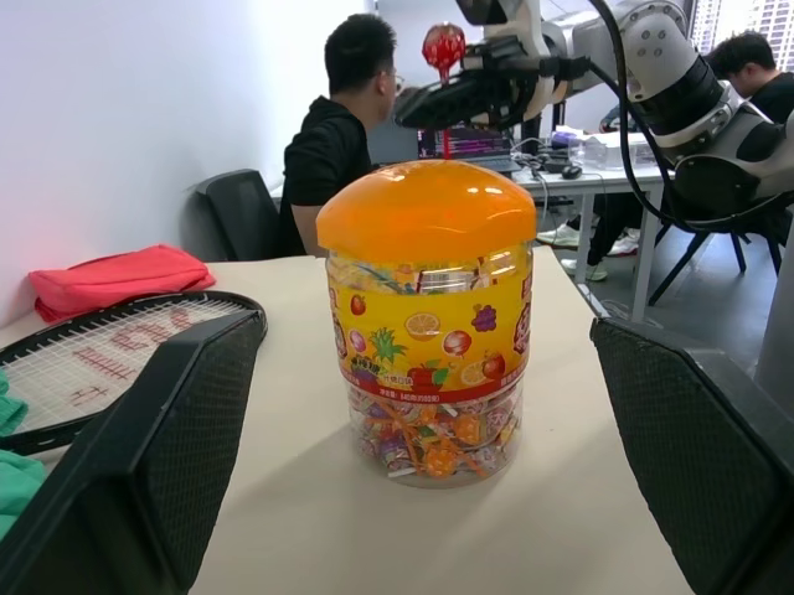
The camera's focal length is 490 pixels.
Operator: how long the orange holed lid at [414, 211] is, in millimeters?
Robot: 133 mm end to end.
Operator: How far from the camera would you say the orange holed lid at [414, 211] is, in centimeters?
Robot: 26.4 cm, roughly.
